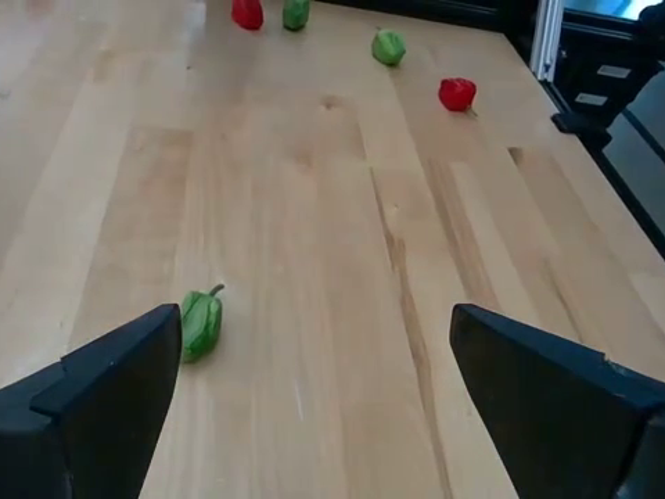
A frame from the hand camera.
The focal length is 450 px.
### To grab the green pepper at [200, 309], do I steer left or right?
Hmm, left.

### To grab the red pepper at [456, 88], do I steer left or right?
Hmm, right.

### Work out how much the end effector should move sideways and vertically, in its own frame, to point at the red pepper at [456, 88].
Go 16.0 cm right and 5.9 cm up.

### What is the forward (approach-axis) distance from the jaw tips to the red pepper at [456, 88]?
It's 35.9 cm.

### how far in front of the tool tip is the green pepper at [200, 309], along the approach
10.9 cm more.

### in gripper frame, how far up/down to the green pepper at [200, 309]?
Move the gripper 4.9 cm down.

